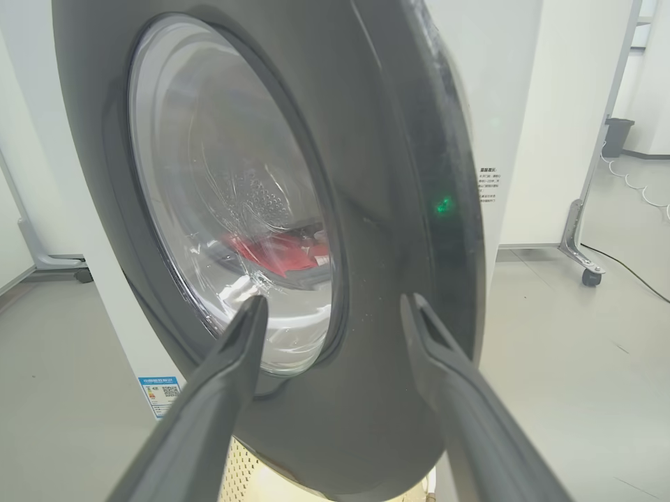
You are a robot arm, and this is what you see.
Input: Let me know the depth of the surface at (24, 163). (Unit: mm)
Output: 882
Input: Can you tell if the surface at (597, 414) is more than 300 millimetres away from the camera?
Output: yes
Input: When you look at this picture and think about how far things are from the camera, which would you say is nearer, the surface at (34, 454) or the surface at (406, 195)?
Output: surface at (406, 195)
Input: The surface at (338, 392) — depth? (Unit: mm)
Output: 181
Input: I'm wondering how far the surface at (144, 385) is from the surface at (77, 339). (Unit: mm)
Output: 422
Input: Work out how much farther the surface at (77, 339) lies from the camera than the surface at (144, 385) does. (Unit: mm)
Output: 269
